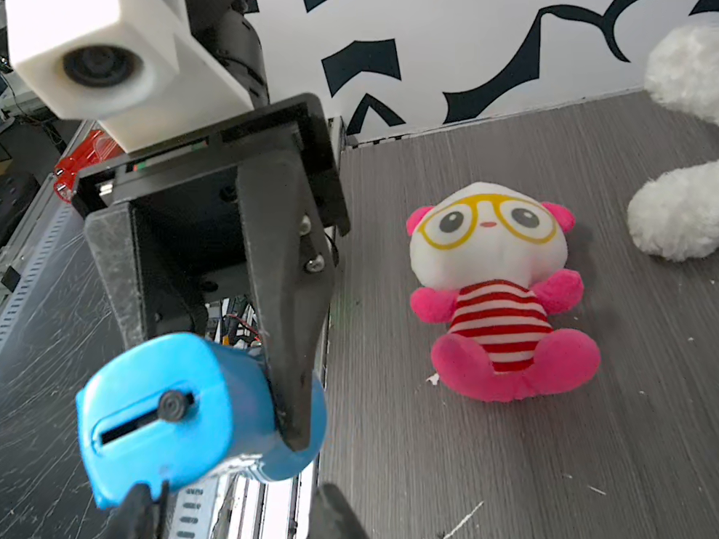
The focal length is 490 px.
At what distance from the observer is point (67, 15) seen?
95 mm

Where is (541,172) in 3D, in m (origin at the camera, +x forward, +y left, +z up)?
(0.585, -0.188, 0.101)

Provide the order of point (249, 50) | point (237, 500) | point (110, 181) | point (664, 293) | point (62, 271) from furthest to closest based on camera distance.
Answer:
point (62, 271), point (664, 293), point (237, 500), point (249, 50), point (110, 181)

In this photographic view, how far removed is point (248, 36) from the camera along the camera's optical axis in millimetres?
225

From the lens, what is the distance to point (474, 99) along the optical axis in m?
0.716

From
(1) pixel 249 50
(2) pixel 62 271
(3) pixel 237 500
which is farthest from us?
(2) pixel 62 271

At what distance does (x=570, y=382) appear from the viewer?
0.405 metres

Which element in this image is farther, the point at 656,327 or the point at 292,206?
the point at 656,327

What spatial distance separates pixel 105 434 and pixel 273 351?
0.162 feet

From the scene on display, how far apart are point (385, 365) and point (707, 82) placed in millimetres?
336

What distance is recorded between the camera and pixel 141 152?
0.565ft

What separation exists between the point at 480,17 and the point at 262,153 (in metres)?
0.561

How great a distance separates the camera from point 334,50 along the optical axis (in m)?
0.659

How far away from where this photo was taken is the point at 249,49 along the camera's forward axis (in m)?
0.227

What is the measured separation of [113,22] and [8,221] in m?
1.261

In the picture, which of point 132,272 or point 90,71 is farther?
point 132,272

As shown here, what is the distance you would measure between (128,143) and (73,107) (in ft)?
0.183

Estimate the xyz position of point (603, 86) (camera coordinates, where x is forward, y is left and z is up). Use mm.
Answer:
(699, -300, 222)

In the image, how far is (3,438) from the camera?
51.0 cm

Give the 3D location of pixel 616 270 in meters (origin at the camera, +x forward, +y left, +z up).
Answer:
(0.500, -0.218, 0.002)

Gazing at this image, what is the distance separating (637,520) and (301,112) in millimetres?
358

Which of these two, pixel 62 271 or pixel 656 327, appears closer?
pixel 656 327

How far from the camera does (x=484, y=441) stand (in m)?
0.434
